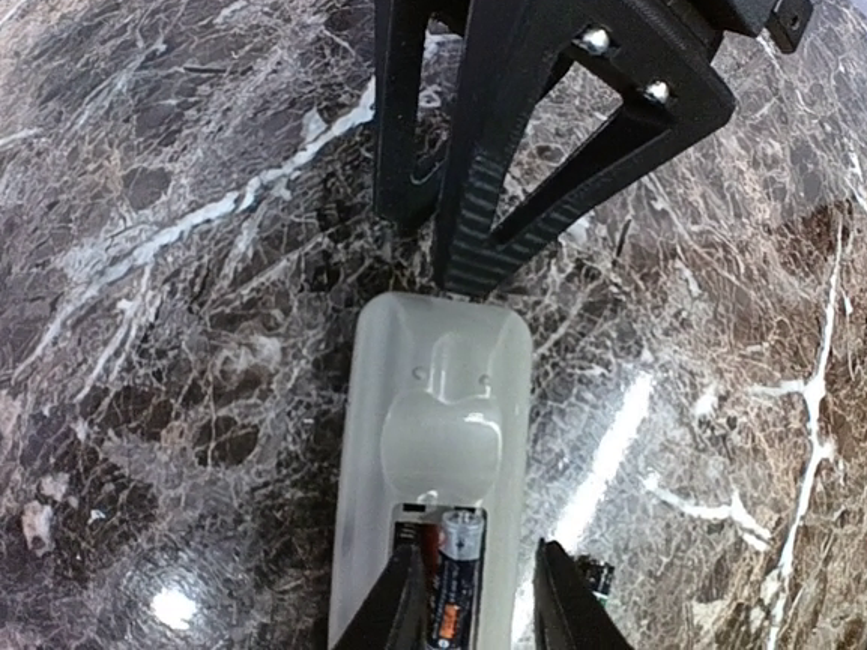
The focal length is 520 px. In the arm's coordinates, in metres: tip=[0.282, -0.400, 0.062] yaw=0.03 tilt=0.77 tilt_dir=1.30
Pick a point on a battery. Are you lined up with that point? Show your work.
Battery: pixel (462, 526)
Where the gripper would land if lowered straight down: (454, 547)
Gap right in the image ~ 0.002 m
Gap up in the image ~ 0.005 m
Image right, in the arm's axes = (cos(yaw), sin(yaw)) = (cos(0.03), sin(0.03)) = (1.000, 0.030)
Image up, in the arm's axes = (-sin(yaw), cos(yaw)) = (-0.030, 1.000)
Move = gap right * image right + gap up * image up = 0.002 * (1.000, 0.030) + 0.005 * (-0.030, 1.000) = (0.002, 0.005) m
New position = tip + move = (0.282, -0.400) + (0.002, 0.005) = (0.284, -0.395) m
Length of the move = sqrt(0.002**2 + 0.005**2) = 0.005 m
Lined up (within 0.02 m)? 0.005 < 0.02, so yes
